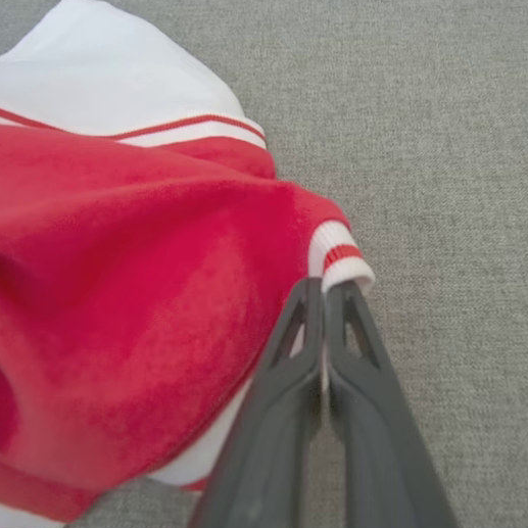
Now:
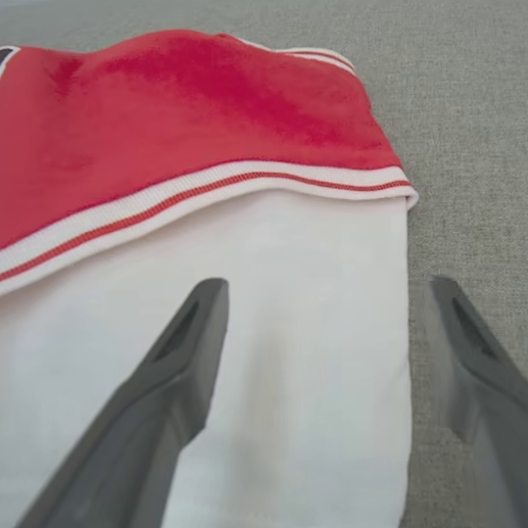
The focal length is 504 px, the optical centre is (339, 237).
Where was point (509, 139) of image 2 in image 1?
[451, 113]
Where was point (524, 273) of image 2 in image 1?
[470, 266]
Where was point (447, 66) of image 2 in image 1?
[385, 28]
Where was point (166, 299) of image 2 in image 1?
hidden
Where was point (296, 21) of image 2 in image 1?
out of view
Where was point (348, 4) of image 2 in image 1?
out of view
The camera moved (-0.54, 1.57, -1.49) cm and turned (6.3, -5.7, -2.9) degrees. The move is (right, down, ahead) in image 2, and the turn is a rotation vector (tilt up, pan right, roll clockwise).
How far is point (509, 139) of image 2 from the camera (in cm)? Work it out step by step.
Same point in image 1: (451, 113)
Lens distortion: small
With the camera's turn undone = (451, 113) rotated by (-6.3, 5.7, 2.9) degrees = (507, 175)
Shift in y = 175 − 139 = 36 px
Pixels from centre = 175 − 237 = -62 px
Depth = (focal length × move down − pixels from centre × move ahead) / shift = (504 × 1.57 − (-62) × (-1.49)) / 36 = (791.28 − 92.38) / 36 = 698.9 / 36 = 19.4 cm
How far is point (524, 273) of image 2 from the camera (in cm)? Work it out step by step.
Same point in image 1: (470, 266)
Lens distortion: small
With the camera's turn undone = (470, 266) rotated by (-6.3, 5.7, 2.9) degrees = (524, 332)
Shift in y = 332 − 273 = 59 px
Pixels from centre = 332 − 237 = 95 px
Depth = (focal length × move down − pixels from centre × move ahead) / shift = (504 × 1.57 − 95 × (-1.49)) / 59 = (791.28 − (-141.55)) / 59 = 932.83 / 59 = 15.8 cm
